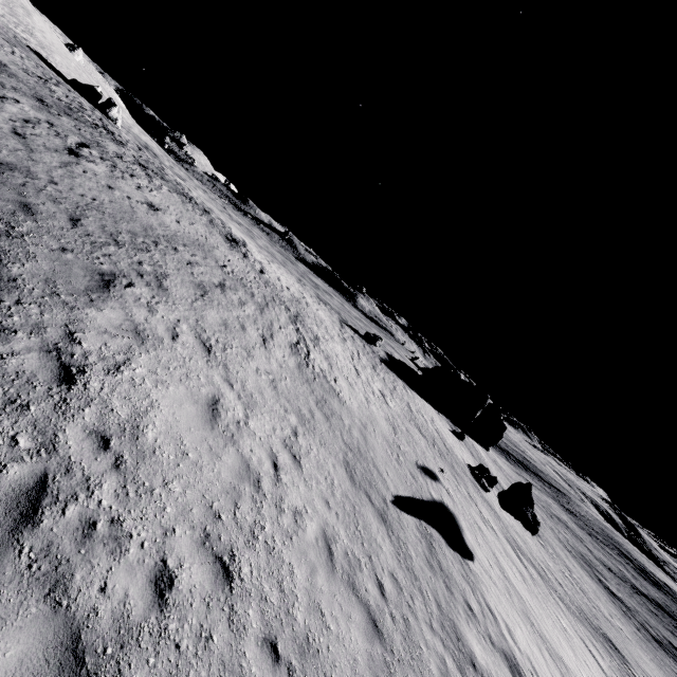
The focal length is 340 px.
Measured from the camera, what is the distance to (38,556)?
3.89m

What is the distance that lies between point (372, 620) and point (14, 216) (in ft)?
39.2

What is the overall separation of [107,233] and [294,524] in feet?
31.8

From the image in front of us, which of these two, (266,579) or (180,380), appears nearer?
(266,579)

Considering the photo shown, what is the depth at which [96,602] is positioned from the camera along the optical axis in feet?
13.1

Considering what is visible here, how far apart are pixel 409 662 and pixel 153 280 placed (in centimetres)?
1156

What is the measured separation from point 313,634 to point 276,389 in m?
7.01

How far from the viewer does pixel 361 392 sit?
20.3 meters

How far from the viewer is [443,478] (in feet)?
71.9

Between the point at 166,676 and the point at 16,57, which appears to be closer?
the point at 166,676

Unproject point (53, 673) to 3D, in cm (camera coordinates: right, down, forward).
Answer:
(-283, 332, 336)

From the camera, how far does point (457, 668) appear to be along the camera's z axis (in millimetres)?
8508

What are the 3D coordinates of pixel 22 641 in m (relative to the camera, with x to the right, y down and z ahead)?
(-3.13, 3.01, 3.36)

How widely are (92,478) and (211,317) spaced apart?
700cm

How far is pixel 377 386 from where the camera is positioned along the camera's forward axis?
83.5 feet

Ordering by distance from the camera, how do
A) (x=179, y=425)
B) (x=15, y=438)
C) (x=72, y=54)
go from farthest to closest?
(x=72, y=54) → (x=179, y=425) → (x=15, y=438)

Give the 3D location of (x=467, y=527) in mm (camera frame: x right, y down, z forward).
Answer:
(6941, 10198, 18281)

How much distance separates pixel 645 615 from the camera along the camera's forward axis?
44.6 metres

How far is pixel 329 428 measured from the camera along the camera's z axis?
512 inches

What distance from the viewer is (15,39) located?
32781mm

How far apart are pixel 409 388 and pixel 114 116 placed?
152ft

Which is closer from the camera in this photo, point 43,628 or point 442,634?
point 43,628

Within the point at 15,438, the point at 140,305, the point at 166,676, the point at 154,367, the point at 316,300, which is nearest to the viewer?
the point at 166,676
